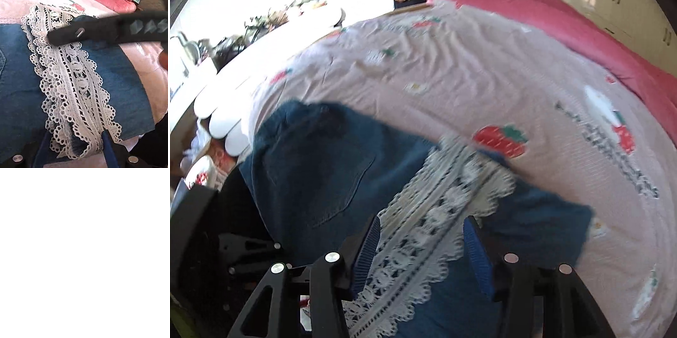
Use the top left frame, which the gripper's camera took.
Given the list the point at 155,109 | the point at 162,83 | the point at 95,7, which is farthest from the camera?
the point at 95,7

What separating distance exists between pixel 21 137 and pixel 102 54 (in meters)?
0.149

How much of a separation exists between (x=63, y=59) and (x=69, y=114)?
0.189 feet

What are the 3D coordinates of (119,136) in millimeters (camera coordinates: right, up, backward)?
(38, -54, -129)

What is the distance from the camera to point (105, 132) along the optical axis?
0.348ft

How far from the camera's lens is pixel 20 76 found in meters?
0.116

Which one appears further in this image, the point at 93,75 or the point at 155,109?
the point at 155,109

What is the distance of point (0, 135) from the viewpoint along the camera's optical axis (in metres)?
0.076

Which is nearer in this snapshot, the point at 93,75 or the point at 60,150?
the point at 60,150

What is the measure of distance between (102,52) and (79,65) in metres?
0.062

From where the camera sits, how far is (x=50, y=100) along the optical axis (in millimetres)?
112

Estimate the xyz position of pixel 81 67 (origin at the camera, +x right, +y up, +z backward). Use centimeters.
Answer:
(-0.3, 1.8, -14.0)

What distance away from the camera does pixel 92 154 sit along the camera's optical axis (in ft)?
0.334

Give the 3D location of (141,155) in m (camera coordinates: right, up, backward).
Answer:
(0.122, -0.141, -0.229)

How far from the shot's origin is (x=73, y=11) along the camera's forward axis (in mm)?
378

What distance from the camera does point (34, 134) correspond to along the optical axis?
0.302 ft

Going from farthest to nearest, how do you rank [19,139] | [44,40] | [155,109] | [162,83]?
[162,83]
[155,109]
[44,40]
[19,139]

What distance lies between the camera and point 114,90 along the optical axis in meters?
0.155

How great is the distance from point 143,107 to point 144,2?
1722 mm

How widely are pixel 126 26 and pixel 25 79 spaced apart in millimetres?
95

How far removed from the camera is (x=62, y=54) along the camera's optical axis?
13.8 cm

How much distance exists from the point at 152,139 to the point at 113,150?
0.708 ft
